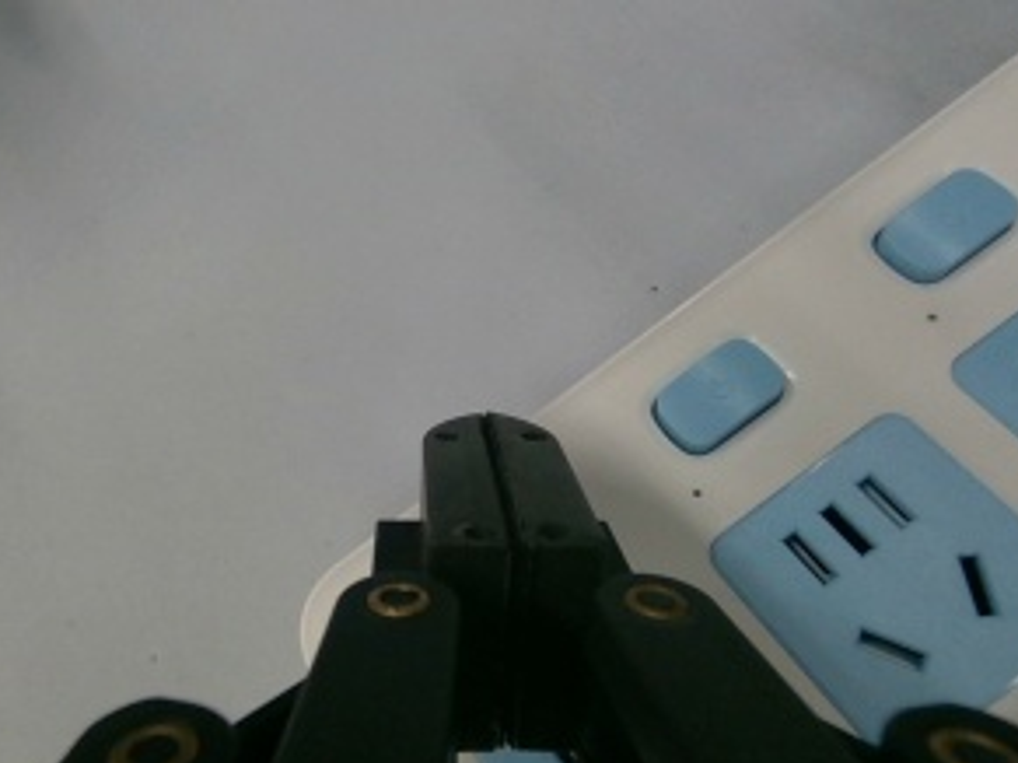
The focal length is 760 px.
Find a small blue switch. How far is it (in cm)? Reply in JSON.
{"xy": [960, 218], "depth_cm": 11.1}
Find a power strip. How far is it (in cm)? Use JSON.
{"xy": [921, 582], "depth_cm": 9.8}
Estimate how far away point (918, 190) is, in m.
0.12
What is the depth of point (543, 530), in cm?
7.7
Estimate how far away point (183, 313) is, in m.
0.18
